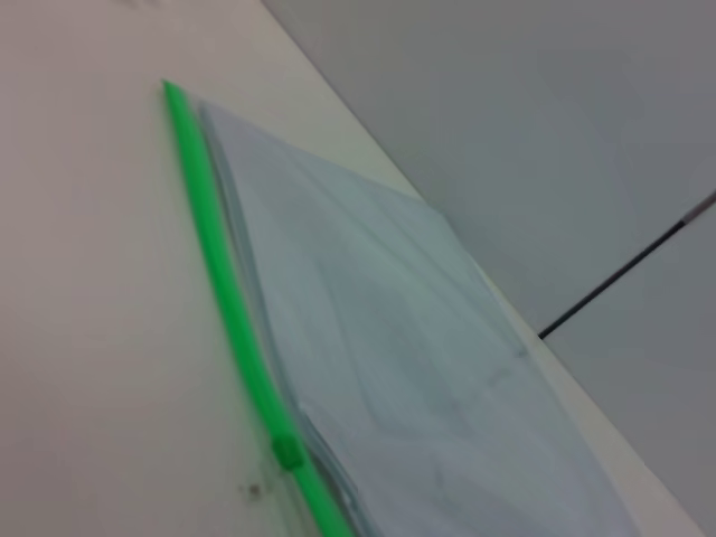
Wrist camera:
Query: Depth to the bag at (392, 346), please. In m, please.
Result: 0.311 metres
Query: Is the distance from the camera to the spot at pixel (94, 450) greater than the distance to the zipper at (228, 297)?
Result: No
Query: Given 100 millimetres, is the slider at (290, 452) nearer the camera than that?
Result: No
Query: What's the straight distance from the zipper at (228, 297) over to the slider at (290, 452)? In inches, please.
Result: 2.6 inches
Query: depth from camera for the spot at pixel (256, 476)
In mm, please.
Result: 205 millimetres
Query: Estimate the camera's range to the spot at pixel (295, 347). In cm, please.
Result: 26.0 centimetres
